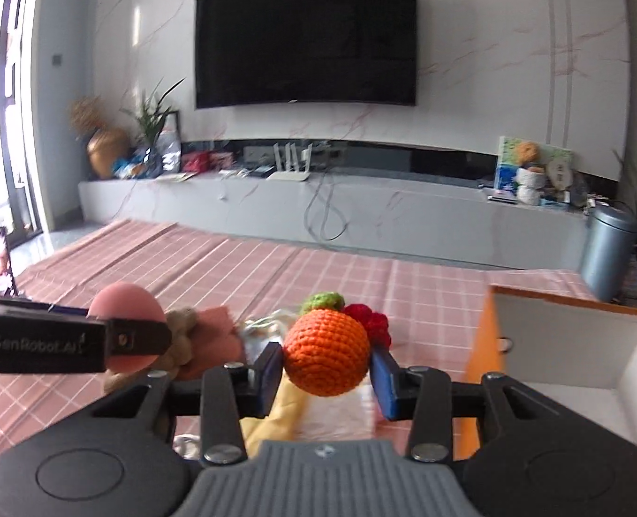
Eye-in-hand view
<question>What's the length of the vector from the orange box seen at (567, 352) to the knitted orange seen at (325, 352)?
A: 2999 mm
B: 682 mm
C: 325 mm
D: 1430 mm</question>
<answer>C</answer>
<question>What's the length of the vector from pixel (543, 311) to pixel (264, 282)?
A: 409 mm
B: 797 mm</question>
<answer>A</answer>
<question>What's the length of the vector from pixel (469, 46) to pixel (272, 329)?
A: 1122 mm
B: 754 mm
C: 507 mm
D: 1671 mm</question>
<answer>D</answer>
